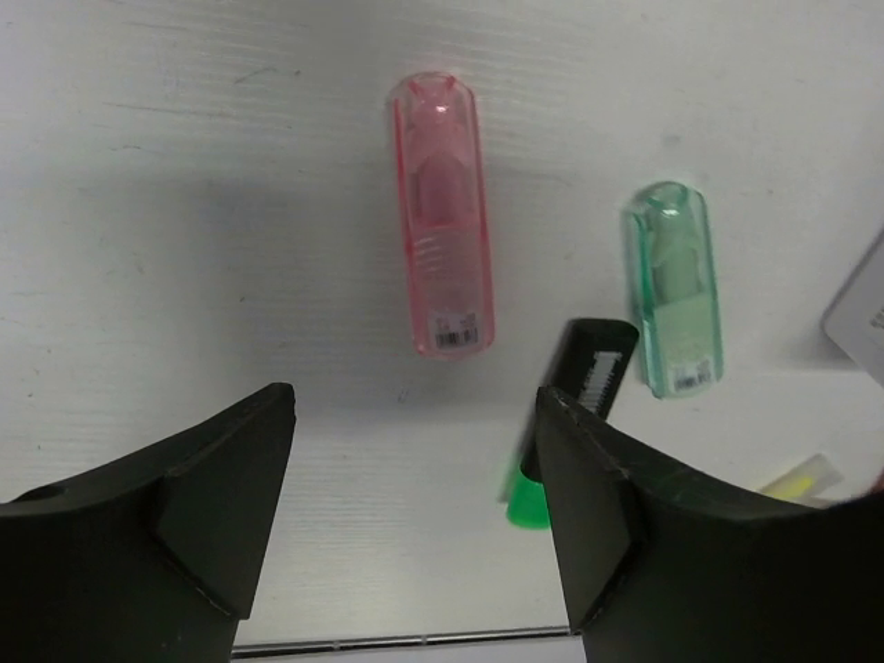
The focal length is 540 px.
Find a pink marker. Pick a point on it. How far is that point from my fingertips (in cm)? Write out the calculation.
Where the fingertips would meet: at (412, 397), depth ~ 14.9 cm
Pink marker: at (444, 221), depth ~ 14.8 cm
Ahead = object depth - fingertip depth = 14.8 - 14.9 = -0.1 cm
Right of the fingertips ~ 0.9 cm
Down from the fingertips ~ -4.8 cm
Straight-line distance = sqrt(ahead**2 + right**2 + down**2) = sqrt((-0.1)**2 + 0.9**2 + (-4.8)**2) = 4.9 cm
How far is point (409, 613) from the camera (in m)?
0.31
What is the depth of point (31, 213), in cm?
14.7
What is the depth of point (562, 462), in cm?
11.7
